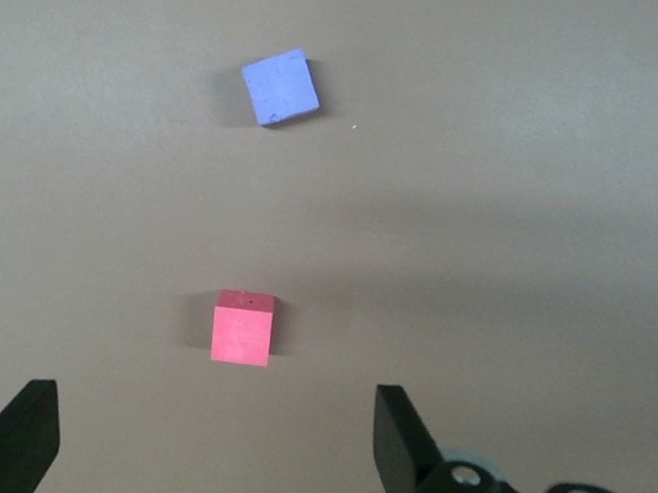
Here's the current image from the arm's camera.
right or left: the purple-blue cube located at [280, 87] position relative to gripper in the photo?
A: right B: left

A

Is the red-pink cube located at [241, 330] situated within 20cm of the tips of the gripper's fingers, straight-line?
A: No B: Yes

A

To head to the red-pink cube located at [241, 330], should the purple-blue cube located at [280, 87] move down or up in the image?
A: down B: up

A

